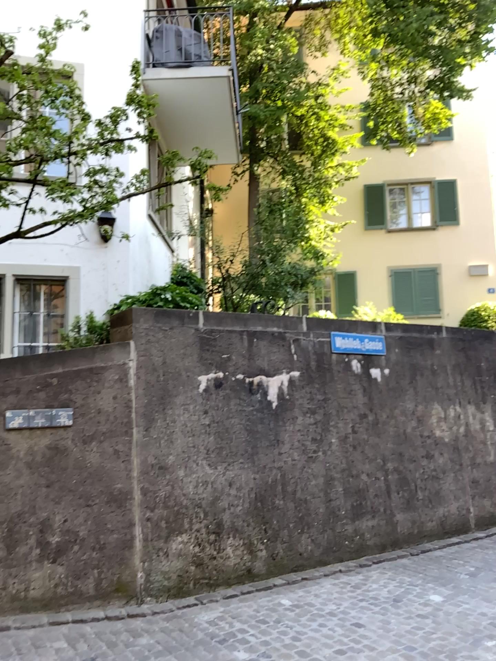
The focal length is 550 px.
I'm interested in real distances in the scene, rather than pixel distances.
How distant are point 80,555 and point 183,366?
5.02 feet

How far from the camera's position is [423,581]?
4496mm

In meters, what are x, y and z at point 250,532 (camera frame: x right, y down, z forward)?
(0.01, 1.65, 4.50)

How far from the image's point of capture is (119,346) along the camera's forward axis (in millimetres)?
4145

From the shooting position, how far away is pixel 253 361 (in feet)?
15.9

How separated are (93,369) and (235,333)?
1.31m

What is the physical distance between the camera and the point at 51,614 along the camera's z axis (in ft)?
11.5

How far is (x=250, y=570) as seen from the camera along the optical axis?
4.43 metres

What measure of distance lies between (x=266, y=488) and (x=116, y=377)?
163 centimetres

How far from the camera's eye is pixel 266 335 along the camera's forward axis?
495 centimetres

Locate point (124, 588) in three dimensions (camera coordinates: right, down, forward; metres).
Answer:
(-0.86, 1.78, 3.80)

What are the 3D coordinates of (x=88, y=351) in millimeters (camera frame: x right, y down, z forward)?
(-1165, 163, 4004)

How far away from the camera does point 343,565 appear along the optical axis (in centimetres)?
480

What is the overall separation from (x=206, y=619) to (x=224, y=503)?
0.95 metres

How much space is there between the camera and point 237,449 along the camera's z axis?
15.1 feet

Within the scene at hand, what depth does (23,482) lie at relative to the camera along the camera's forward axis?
11.9ft
